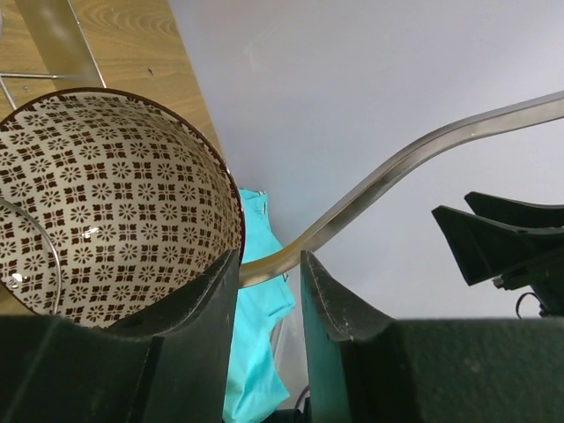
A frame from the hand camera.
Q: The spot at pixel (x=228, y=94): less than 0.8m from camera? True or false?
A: True
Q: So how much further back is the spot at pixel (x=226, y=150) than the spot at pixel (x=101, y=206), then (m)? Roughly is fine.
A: 0.39
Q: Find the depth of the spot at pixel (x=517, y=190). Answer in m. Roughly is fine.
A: 0.55
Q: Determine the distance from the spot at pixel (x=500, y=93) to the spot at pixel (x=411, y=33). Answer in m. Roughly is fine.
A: 0.16
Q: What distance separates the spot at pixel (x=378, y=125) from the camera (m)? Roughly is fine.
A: 0.54
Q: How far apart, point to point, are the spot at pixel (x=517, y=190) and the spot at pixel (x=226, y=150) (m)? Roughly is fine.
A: 0.48
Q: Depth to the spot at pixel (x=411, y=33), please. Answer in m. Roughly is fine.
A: 0.49
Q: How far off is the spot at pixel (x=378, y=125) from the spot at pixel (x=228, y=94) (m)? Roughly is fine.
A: 0.24
